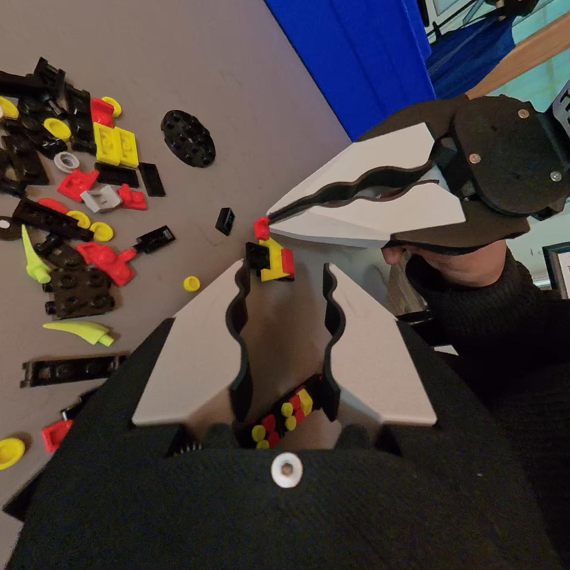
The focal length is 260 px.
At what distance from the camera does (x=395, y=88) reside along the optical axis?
0.949 ft

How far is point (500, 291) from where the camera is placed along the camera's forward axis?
9.62 inches

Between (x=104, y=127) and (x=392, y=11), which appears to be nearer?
(x=104, y=127)

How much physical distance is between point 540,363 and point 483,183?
212mm

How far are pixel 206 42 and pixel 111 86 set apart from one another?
0.315 feet

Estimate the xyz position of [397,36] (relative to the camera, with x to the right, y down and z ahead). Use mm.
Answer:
(108, -236, 253)

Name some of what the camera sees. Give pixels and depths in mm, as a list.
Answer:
- small yellow-red-black assembly (275, 260): 165 mm

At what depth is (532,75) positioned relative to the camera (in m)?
4.098

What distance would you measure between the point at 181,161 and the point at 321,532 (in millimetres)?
166

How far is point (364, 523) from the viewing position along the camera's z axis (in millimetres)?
42

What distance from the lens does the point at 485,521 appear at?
44 millimetres

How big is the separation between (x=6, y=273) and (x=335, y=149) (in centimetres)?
31.1

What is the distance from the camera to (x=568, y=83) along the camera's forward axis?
12.6 cm

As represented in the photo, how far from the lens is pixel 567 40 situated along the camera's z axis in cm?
171.4

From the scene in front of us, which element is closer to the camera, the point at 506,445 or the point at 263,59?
the point at 506,445

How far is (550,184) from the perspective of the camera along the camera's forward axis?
0.134m

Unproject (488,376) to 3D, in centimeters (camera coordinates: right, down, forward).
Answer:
(18.9, 8.5, 23.5)

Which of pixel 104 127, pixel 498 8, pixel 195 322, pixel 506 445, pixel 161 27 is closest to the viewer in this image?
pixel 506 445
